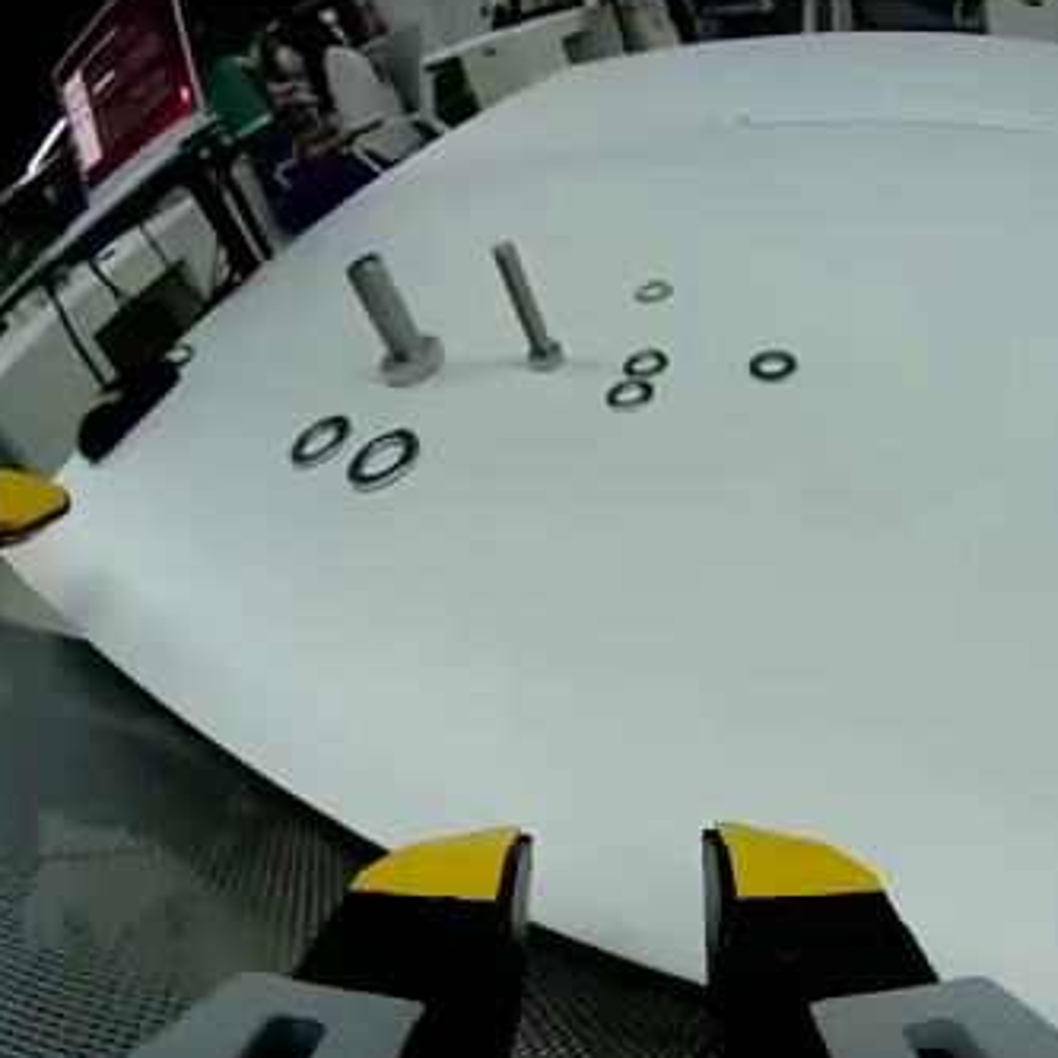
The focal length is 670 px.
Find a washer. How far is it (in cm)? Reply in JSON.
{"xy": [389, 459], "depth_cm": 28.5}
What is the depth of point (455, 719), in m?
0.185
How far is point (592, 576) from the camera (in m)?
0.206
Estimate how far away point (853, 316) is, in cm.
25.8
